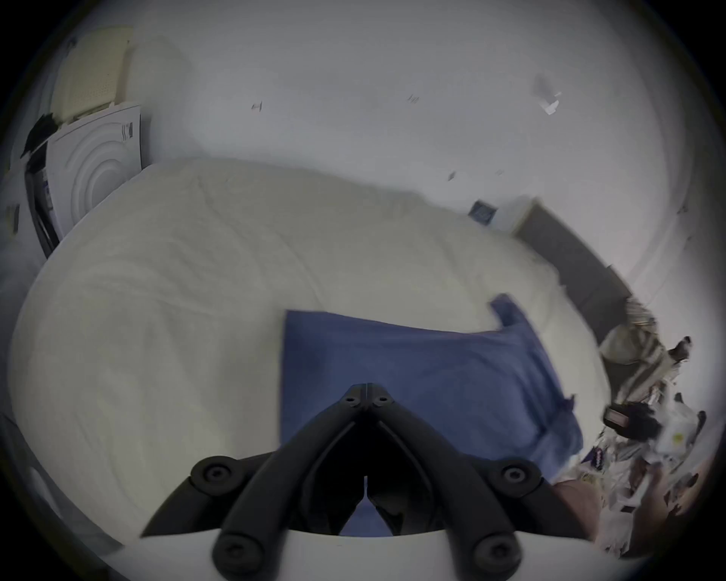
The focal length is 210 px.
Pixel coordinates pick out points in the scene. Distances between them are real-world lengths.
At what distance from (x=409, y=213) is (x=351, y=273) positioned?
18.09 inches

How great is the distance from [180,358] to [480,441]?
43.6cm

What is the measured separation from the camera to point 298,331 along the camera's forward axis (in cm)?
28.5

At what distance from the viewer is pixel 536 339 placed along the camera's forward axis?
0.41 metres

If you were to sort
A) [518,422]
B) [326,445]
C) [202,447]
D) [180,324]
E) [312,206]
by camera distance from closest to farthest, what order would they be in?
1. [326,445]
2. [202,447]
3. [180,324]
4. [518,422]
5. [312,206]

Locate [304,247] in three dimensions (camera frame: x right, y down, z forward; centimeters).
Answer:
(-11.7, -8.6, 41.2)

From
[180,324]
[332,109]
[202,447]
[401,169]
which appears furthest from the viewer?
[401,169]

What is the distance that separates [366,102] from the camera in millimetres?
672

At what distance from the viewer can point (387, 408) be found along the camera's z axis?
83 mm

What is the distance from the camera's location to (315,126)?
2.384ft

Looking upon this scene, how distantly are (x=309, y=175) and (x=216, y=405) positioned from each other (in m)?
0.80

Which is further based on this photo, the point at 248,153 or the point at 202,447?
the point at 248,153

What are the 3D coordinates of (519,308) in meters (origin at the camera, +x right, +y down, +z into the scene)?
(0.429, 0.048, 0.491)

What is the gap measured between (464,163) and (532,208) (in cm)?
56.3

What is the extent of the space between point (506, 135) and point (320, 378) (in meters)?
1.30

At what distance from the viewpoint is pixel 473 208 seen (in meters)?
1.07

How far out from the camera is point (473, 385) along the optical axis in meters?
0.31

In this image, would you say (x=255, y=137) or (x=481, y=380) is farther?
(x=255, y=137)

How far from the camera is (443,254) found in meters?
0.60

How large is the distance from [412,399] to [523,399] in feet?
0.89

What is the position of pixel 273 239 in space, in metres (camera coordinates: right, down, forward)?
(-0.179, -0.104, 0.397)

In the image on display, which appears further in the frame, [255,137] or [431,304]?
[255,137]

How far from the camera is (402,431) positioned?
0.07m
